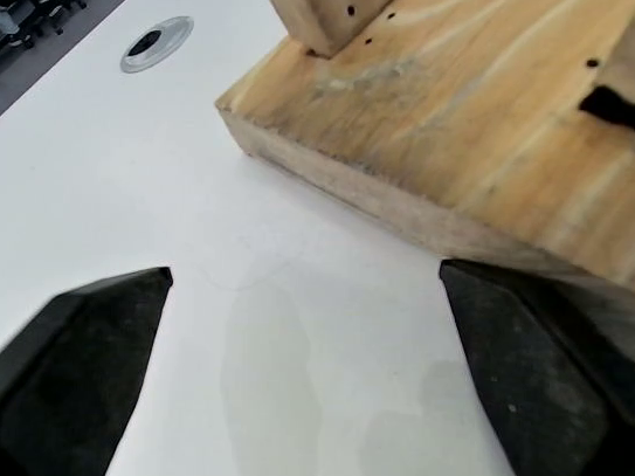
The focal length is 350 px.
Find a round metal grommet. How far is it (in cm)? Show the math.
Pixel: (166, 36)
Edges: (123, 69), (190, 19)
Apparent size = √((190 − 123)² + (69 − 19)²) = 84 px
Real size ≈ 6.6 cm
Depth = focal length × real size / apparent size = 350 × 6.6 / 84 = 27.5 cm
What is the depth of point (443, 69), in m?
0.106
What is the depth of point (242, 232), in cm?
14.7
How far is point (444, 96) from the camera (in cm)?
10.0
